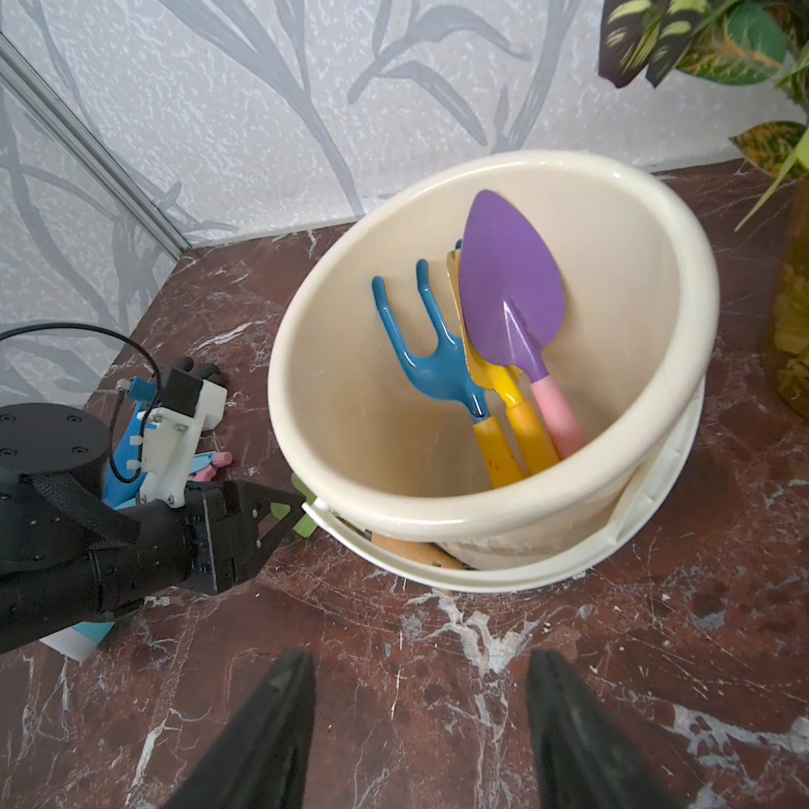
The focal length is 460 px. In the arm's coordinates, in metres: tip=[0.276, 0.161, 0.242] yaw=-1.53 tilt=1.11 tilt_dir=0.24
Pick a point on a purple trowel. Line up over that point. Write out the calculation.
Purple trowel: at (513, 294)
Going straight down, the gripper lands at: (568, 722)
Offset right in the picture: about 0.020 m, after correcting for the viewing angle (in raw pixels, the point is left of the landing spot)
Offset up in the picture: about 0.212 m
Picture right, in the arm's axes = (cos(yaw), sin(yaw)) = (cos(-1.53), sin(-1.53)) = (0.041, -0.999)
Picture up, in the arm's axes = (-sin(yaw), cos(yaw)) = (0.999, 0.041)
Move = offset right * picture right + offset up * picture up = 0.020 * (0.041, -0.999) + 0.212 * (0.999, 0.041) = (0.213, -0.011) m
New position = tip + move = (0.276, 0.161) + (0.213, -0.011) = (0.489, 0.150) m
Distance to move = sqrt(0.213^2 + (-0.011)^2) = 0.213 m
Already lined up (within 0.02 m)? 0.213 >= 0.02, so no
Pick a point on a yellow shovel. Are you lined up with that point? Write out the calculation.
Yellow shovel: at (513, 414)
Going straight down, the gripper lands at: (568, 722)
Offset right in the picture: about 0.003 m
Offset up in the picture: about 0.158 m
Picture right, in the arm's axes = (cos(yaw), sin(yaw)) = (cos(-1.53), sin(-1.53)) = (0.041, -0.999)
Picture up, in the arm's axes = (-sin(yaw), cos(yaw)) = (0.999, 0.041)
Move = offset right * picture right + offset up * picture up = 0.003 * (0.041, -0.999) + 0.158 * (0.999, 0.041) = (0.158, 0.003) m
New position = tip + move = (0.276, 0.161) + (0.158, 0.003) = (0.434, 0.164) m
Distance to move = sqrt(0.158^2 + 0.003^2) = 0.158 m
Lined up (within 0.02 m)? 0.158 >= 0.02, so no
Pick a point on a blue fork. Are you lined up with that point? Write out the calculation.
Blue fork: at (442, 377)
Going straight down, the gripper lands at: (568, 722)
Offset right in the picture: about -0.037 m
Offset up in the picture: about 0.180 m
Picture right, in the arm's axes = (cos(yaw), sin(yaw)) = (cos(-1.53), sin(-1.53)) = (0.041, -0.999)
Picture up, in the arm's axes = (-sin(yaw), cos(yaw)) = (0.999, 0.041)
Move = offset right * picture right + offset up * picture up = -0.037 * (0.041, -0.999) + 0.180 * (0.999, 0.041) = (0.178, 0.044) m
New position = tip + move = (0.276, 0.161) + (0.178, 0.044) = (0.454, 0.205) m
Distance to move = sqrt(0.178^2 + 0.044^2) = 0.183 m
Lined up (within 0.02 m)? 0.183 >= 0.02, so no
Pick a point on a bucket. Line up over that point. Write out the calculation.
Bucket: at (346, 392)
Going straight down, the gripper lands at: (568, 722)
Offset right in the picture: about -0.093 m
Offset up in the picture: about 0.164 m
Picture right, in the arm's axes = (cos(yaw), sin(yaw)) = (cos(-1.53), sin(-1.53)) = (0.041, -0.999)
Picture up, in the arm's axes = (-sin(yaw), cos(yaw)) = (0.999, 0.041)
Move = offset right * picture right + offset up * picture up = -0.093 * (0.041, -0.999) + 0.164 * (0.999, 0.041) = (0.160, 0.100) m
New position = tip + move = (0.276, 0.161) + (0.160, 0.100) = (0.436, 0.261) m
Distance to move = sqrt(0.160^2 + 0.100^2) = 0.189 m
Already lined up (within 0.02 m)? 0.189 >= 0.02, so no
